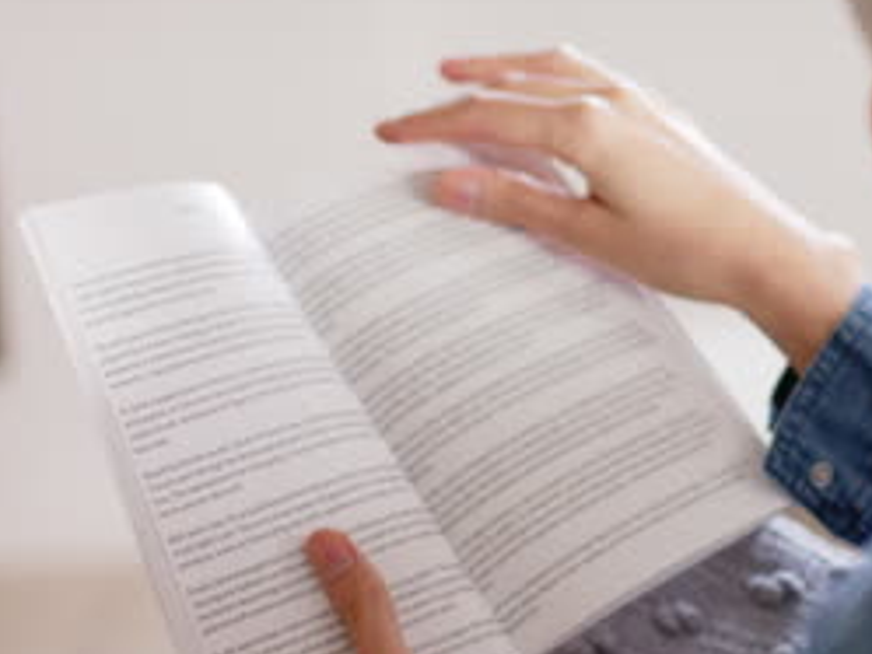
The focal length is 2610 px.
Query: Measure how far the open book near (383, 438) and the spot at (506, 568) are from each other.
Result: 2.7 inches
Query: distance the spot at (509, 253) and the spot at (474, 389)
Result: 2.6 inches
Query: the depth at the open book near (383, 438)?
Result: 35.7 inches
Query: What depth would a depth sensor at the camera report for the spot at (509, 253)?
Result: 37.7 inches
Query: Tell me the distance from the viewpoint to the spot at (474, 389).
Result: 36.1 inches
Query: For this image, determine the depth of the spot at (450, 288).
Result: 37.1 inches
